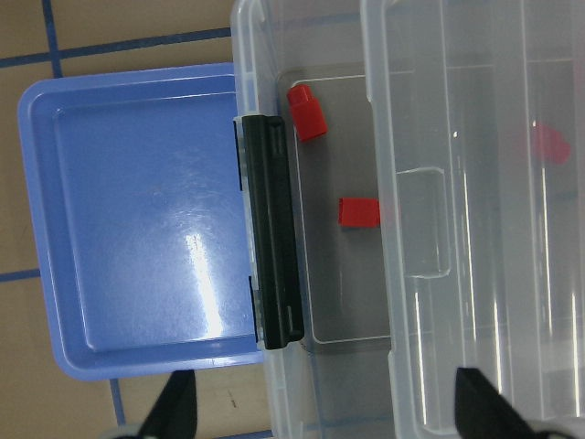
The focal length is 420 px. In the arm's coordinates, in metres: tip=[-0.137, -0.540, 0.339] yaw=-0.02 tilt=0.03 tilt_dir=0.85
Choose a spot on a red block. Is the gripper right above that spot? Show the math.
Red block: at (358, 212)
Going straight down, the gripper lands at: (300, 247)
Gap right in the picture: about 0.062 m
Gap up in the picture: about 0.042 m
Picture right, in the arm's axes = (cos(yaw), sin(yaw)) = (cos(-0.02), sin(-0.02)) = (1.000, -0.020)
Picture up, in the arm's axes = (-sin(yaw), cos(yaw)) = (0.020, 1.000)
Move = gap right * picture right + gap up * picture up = 0.062 * (1.000, -0.020) + 0.042 * (0.020, 1.000) = (0.063, 0.041) m
Goal = tip + move = (-0.137, -0.540) + (0.063, 0.041) = (-0.074, -0.499) m
Distance to move = sqrt(0.063^2 + 0.041^2) = 0.075 m
Lined up (within 0.02 m)? 0.075 >= 0.02, so no
